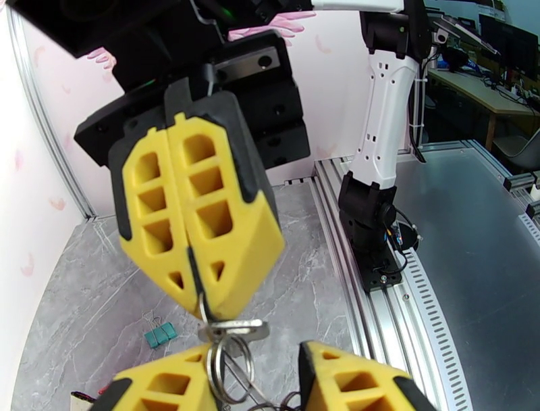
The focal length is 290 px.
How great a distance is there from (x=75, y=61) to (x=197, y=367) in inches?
31.42

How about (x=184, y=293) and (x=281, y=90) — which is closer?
(x=184, y=293)

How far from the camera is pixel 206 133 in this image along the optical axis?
8.7 cm

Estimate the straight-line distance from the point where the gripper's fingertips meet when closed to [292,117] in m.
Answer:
0.10

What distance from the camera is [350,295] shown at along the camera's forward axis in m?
0.42

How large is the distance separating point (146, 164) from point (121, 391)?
73 mm

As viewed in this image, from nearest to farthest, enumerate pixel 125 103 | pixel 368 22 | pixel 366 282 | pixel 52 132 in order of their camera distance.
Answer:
pixel 125 103 < pixel 368 22 < pixel 366 282 < pixel 52 132

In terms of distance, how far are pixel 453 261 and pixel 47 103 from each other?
1.07 metres

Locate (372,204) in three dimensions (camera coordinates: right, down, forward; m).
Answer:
(0.153, -0.010, 0.381)

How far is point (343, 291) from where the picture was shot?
0.43m

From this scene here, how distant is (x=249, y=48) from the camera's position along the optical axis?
0.10m

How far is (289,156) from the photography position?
136mm

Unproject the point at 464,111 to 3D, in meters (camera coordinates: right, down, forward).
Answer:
(2.206, -1.094, 2.336)

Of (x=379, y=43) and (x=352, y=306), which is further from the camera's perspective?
(x=352, y=306)

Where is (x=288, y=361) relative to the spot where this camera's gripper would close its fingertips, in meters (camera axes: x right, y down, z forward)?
(0.032, 0.164, 0.268)

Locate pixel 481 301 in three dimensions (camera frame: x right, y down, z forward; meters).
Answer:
(0.363, 0.150, 0.340)

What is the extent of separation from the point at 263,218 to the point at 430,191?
2.075 feet

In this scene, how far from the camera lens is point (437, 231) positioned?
48.2 cm

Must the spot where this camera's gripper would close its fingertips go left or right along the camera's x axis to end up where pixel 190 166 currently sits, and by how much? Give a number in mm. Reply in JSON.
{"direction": "left", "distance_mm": 26}

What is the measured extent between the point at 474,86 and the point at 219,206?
198.5cm

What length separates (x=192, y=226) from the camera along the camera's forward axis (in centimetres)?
8.2

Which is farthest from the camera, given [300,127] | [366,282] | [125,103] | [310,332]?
[366,282]

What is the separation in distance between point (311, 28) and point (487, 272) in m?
0.62

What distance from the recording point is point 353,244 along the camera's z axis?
482mm

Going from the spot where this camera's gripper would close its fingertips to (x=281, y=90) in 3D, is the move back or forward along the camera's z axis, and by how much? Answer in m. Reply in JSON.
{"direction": "forward", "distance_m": 0.026}

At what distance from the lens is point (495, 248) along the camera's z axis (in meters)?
0.41
